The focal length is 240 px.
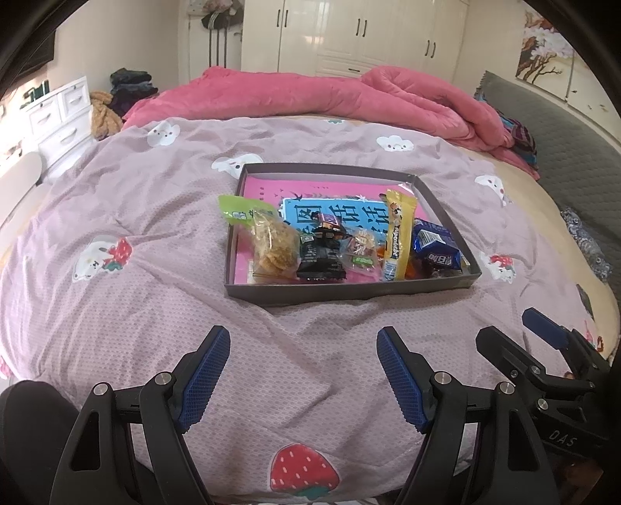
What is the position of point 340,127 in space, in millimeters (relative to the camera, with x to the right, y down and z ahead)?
(84, -339, 512)

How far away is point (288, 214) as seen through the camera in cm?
31.4

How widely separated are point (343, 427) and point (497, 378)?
183 millimetres

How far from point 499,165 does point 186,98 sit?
1323 mm

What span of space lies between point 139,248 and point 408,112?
2.829 feet

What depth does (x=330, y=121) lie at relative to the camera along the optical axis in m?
0.527

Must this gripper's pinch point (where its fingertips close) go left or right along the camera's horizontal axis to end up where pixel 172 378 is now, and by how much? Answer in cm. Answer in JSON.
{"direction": "left", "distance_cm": 4.7}

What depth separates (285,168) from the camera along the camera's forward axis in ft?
1.163

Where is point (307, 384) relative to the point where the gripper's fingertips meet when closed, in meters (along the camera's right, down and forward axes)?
(0.001, 0.064, 0.052)

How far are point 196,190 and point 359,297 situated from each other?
0.880ft

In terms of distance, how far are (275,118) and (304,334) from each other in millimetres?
503

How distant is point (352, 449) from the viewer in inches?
5.92

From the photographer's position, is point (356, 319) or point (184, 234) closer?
point (356, 319)

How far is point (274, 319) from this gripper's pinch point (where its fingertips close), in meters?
0.082

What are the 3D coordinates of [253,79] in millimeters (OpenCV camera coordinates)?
(-196, -706, 687)

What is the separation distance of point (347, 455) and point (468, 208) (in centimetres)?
43.3

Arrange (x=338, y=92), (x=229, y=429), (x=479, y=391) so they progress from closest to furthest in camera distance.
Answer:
(x=479, y=391) → (x=229, y=429) → (x=338, y=92)

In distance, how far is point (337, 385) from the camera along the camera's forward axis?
0.183 m

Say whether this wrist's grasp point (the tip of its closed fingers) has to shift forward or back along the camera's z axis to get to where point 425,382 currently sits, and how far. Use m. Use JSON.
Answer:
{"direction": "back", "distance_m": 0.059}

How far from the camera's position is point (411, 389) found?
7.1 centimetres

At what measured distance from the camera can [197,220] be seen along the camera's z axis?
290 mm

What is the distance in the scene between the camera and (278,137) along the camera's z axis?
0.457 meters

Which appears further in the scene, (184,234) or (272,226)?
(184,234)

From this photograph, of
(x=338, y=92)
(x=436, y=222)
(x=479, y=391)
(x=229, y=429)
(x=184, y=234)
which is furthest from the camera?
(x=338, y=92)

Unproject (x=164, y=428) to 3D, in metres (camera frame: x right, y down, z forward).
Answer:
(-0.041, 0.047, 0.049)

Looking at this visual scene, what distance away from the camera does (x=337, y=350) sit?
201 mm
